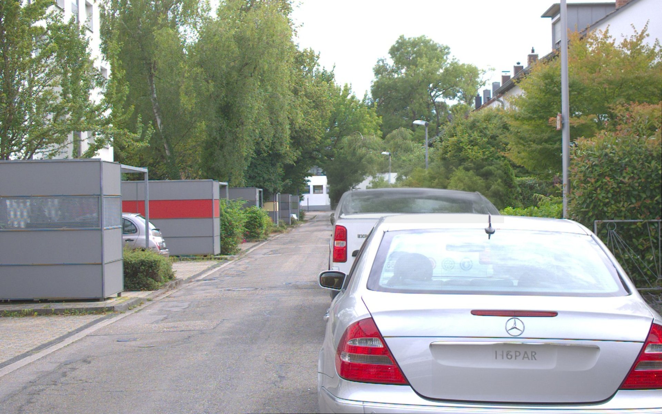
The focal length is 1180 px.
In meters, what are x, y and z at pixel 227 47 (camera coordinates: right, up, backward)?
(-4.09, 6.22, -47.73)

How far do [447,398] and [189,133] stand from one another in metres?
46.2

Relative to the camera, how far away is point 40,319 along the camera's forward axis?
57.8 feet

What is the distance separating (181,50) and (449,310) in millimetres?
43755

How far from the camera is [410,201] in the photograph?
1308cm

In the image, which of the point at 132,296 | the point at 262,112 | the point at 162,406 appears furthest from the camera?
the point at 262,112

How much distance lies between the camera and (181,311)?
712 inches

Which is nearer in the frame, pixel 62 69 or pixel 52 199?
pixel 52 199

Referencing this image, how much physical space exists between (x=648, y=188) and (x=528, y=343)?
32.7 ft

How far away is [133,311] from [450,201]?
6.70 metres

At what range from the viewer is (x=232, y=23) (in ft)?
155

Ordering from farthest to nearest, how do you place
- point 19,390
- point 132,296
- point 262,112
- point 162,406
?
1. point 262,112
2. point 132,296
3. point 19,390
4. point 162,406

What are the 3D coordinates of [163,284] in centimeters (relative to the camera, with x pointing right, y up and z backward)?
(-313, -153, -2232)

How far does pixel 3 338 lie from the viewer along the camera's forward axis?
1494 centimetres

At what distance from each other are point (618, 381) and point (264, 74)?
149 ft

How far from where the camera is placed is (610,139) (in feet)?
59.7

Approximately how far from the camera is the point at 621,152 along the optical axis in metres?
14.8

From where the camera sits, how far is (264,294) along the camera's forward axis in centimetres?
2011

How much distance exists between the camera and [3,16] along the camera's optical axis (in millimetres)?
23318

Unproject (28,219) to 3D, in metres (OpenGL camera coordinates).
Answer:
(-4.80, -0.26, -18.90)

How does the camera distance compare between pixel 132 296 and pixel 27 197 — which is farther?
pixel 132 296

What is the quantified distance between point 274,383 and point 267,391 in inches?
14.3

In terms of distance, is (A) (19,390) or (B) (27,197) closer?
(A) (19,390)
